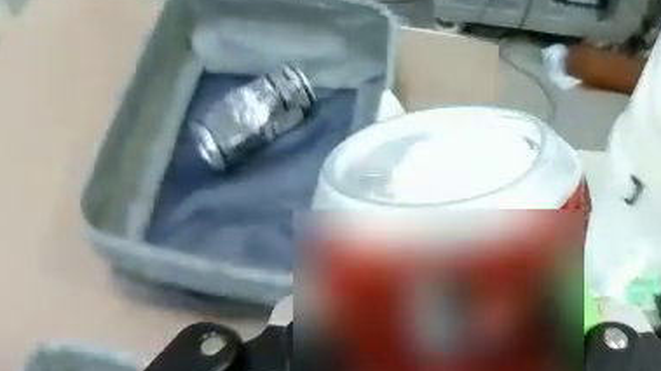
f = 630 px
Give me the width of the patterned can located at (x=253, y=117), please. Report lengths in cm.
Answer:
Approximately 6.0cm.
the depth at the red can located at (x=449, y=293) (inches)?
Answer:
Looks like 3.5in.
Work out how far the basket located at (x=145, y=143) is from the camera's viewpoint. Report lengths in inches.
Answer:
21.3in.
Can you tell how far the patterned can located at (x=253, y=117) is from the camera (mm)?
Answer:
Roughly 560mm.
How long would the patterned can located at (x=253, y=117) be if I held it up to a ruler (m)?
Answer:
around 0.120m
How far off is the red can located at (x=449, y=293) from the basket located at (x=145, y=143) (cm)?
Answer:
The distance is about 51.9cm.
